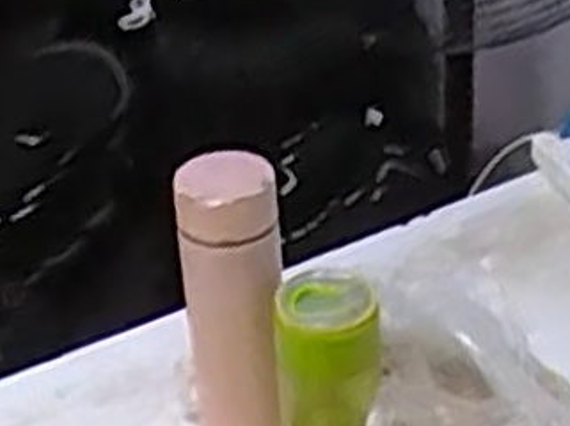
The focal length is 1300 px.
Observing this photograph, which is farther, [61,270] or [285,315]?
[61,270]

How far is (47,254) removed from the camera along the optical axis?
6.171 feet

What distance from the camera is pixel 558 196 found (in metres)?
1.216

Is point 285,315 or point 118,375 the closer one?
point 285,315

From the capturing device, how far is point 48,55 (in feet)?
6.360

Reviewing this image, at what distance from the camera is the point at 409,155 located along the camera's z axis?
2.107 meters

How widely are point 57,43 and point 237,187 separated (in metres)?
1.176

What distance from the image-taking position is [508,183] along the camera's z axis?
1283 mm

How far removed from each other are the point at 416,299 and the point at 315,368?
0.153m

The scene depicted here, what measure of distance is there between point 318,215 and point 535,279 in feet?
3.142

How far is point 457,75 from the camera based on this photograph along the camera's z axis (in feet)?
5.805

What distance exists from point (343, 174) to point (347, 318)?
1.322 m

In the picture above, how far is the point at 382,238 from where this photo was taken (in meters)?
1.209

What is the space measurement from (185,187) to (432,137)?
4.215 feet

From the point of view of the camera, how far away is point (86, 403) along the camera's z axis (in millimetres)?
1019

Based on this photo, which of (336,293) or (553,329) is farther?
(553,329)

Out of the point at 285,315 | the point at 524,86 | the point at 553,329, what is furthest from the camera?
the point at 524,86

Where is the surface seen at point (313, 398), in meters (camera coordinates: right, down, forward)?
(0.020, 0.129, 0.898)

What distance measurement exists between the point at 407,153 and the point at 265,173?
1279 mm

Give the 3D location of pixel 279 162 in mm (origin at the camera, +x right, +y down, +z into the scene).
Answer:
(-8, -81, 2084)

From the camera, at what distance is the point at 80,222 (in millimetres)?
1983

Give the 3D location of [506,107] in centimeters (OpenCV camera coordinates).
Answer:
(30.7, -14.6, 178.0)

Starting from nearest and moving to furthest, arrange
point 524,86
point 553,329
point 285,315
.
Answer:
point 285,315 → point 553,329 → point 524,86
